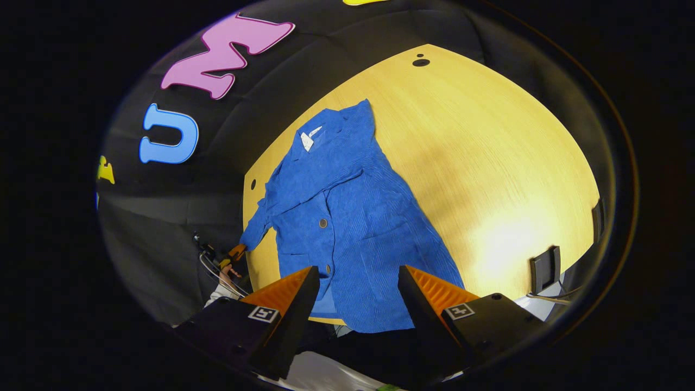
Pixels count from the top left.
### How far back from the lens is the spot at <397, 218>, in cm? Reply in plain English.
Looks like 26.6 cm.

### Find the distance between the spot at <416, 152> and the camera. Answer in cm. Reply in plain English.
It's 29.0 cm away.

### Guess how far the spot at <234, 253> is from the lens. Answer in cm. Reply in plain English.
I'd estimate 57.4 cm.

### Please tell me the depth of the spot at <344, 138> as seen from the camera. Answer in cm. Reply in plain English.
Close to 38.0 cm.

